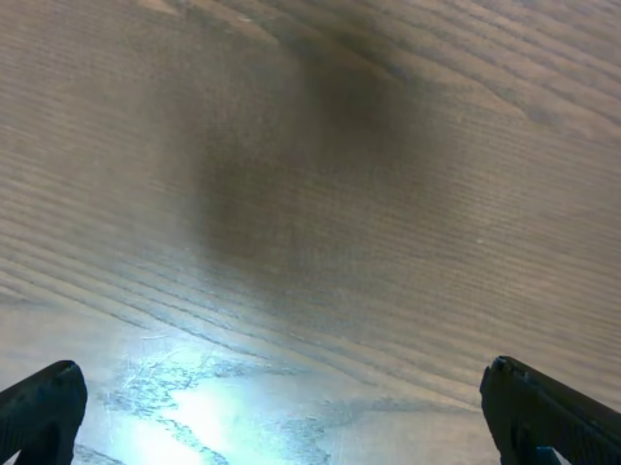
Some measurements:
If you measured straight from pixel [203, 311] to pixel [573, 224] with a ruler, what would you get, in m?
0.231
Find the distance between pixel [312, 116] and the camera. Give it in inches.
9.8
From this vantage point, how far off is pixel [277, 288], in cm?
23.9
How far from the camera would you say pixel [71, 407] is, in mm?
87
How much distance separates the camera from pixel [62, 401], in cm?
8.4
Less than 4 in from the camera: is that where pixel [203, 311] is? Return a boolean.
False
